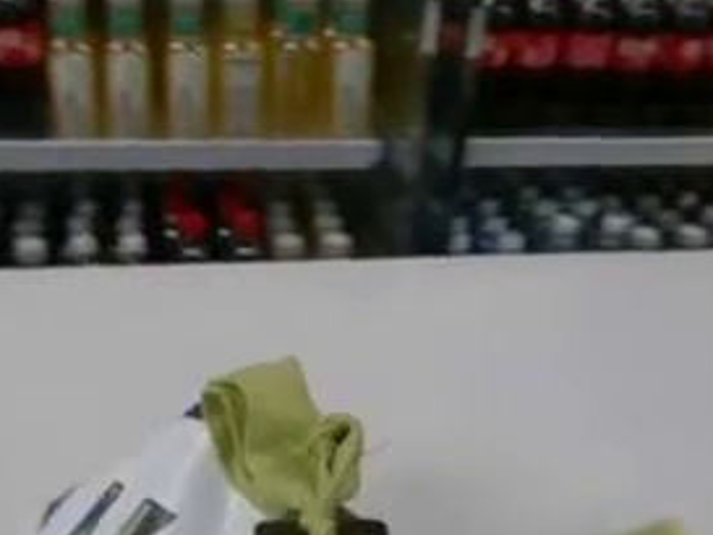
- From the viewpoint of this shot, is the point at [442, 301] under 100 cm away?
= yes
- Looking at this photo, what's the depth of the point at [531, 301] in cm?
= 64.0
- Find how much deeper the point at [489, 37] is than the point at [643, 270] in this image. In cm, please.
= 45.4
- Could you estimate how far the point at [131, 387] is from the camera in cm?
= 49.2
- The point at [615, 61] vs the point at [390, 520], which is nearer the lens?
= point at [390, 520]
